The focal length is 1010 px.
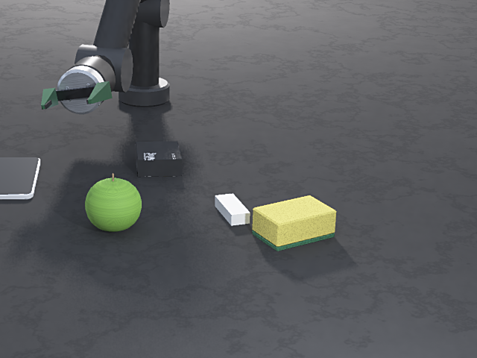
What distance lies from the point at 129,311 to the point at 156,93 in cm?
78.4

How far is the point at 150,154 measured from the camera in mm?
1588

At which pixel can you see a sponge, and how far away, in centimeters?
(294, 223), 134.2 centimeters

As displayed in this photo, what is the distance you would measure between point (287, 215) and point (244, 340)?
26.8 centimetres

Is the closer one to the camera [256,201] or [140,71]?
[256,201]

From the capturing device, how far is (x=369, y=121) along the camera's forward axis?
1.872 m

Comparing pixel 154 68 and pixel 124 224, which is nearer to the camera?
pixel 124 224

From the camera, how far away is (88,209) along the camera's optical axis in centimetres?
136.0

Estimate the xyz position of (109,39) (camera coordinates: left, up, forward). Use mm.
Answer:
(219, 235, 1699)

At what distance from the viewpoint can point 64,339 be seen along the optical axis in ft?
3.667

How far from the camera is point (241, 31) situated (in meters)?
2.493

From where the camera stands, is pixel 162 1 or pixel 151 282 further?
pixel 162 1

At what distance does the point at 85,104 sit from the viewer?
5.125 ft

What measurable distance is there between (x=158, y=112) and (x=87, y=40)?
0.563 meters

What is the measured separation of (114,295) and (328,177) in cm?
50.6

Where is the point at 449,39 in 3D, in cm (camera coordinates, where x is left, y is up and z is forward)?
(-52.2, 34.7, 249.5)

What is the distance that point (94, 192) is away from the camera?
1356 mm

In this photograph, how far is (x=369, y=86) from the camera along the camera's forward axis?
81.96 inches
